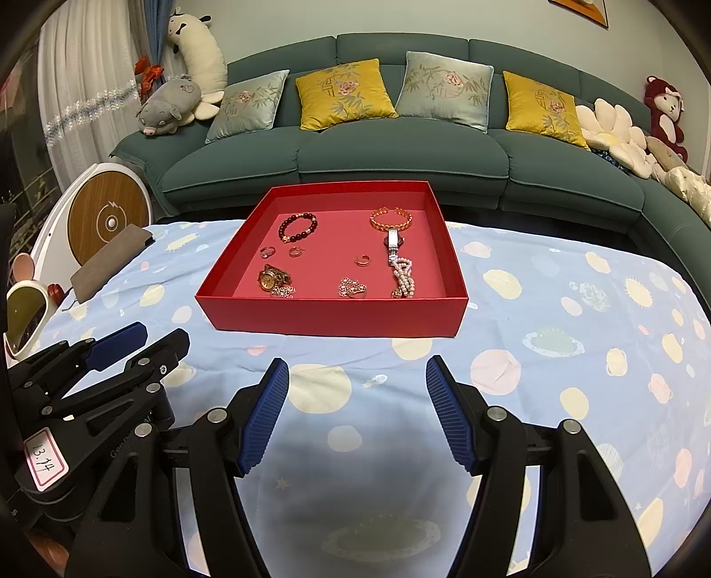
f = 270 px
I want to know how far the spot at x=446, y=333 is from the camera. (in cm)
=> 22.8
Is the spot at x=409, y=142 less than 32 cm out from the lens?
=> No.
Depth estimate for the spot at x=212, y=87, please. (in cm)
=> 116.1
Which would the camera see as farther away: the spot at x=375, y=216 or the spot at x=408, y=173?
=> spot at x=408, y=173
What's farther from the viewpoint: the spot at x=575, y=326 or the spot at x=358, y=506?
=> spot at x=575, y=326
Estimate how far the spot at x=409, y=142 lies from the spot at x=212, y=87 in the physical scene. (in cm)
=> 135.1
